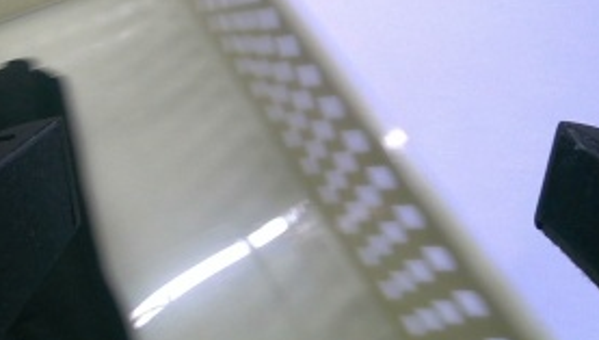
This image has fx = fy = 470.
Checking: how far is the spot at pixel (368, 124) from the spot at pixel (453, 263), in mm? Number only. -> 48
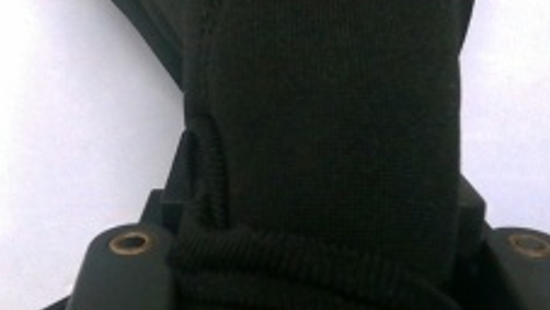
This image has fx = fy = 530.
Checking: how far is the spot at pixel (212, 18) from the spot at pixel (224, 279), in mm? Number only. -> 37
